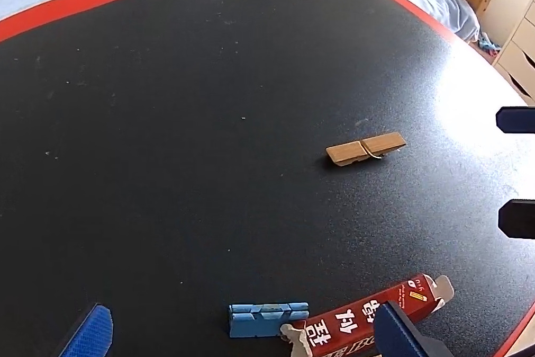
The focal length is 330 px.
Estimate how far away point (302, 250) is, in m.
0.162
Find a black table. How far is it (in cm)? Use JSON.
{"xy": [133, 123], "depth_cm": 19.3}
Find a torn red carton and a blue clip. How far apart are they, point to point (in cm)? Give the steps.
Torn red carton: pixel (355, 326), depth ≈ 13.0 cm
Blue clip: pixel (266, 319), depth ≈ 12.7 cm
Gap in the image plane ≈ 4.0 cm
Depth gap = 13.0 - 12.7 = 0.3 cm
Straight-line distance = sqrt(gap in the image plane^2 + depth gap^2) = sqrt(4.0^2 + 0.3^2) = 4.0 cm
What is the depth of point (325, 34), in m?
0.276
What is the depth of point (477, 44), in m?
1.329
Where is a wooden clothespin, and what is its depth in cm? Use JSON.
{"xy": [365, 148], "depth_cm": 19.2}
